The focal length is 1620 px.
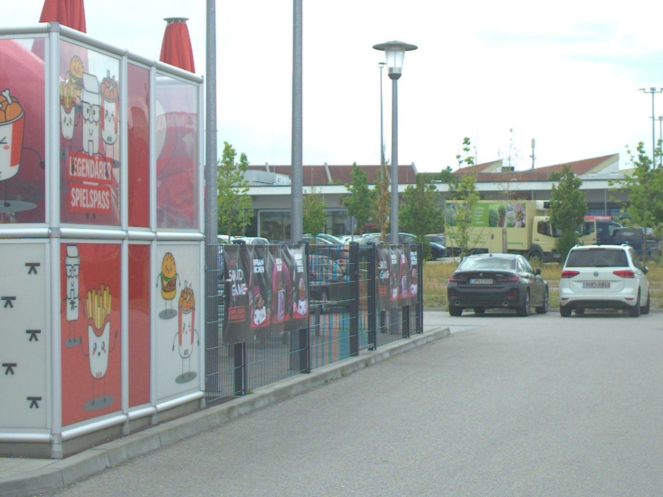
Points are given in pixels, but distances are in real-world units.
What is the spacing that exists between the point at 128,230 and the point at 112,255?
0.29m

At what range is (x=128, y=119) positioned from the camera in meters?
10.5

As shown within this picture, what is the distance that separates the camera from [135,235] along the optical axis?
10608 millimetres

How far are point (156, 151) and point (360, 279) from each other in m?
6.98

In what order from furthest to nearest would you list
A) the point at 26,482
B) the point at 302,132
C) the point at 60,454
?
1. the point at 302,132
2. the point at 60,454
3. the point at 26,482

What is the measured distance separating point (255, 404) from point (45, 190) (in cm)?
330

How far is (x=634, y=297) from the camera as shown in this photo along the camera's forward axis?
35.9m

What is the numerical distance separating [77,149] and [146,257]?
3.11 ft

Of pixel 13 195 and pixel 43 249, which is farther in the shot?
pixel 13 195

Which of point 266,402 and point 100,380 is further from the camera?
point 266,402

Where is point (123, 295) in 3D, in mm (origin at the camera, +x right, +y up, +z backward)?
(-1336, -301, -10430)

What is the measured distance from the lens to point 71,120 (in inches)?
379

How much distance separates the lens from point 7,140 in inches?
379

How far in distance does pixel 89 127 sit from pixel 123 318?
48.6 inches

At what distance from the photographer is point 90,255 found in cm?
988

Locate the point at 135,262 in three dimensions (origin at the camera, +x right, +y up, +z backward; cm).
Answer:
(-129, -9, -1063)

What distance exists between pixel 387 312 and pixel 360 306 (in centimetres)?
148

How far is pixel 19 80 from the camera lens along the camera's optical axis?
10099 millimetres

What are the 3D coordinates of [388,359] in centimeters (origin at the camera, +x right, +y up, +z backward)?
(65, -127, -1860)

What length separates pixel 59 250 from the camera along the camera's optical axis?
9.42 m

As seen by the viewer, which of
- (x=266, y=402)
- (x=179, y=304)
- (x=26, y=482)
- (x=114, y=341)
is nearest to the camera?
(x=26, y=482)

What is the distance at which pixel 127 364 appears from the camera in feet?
34.6

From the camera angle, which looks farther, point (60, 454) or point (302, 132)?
point (302, 132)
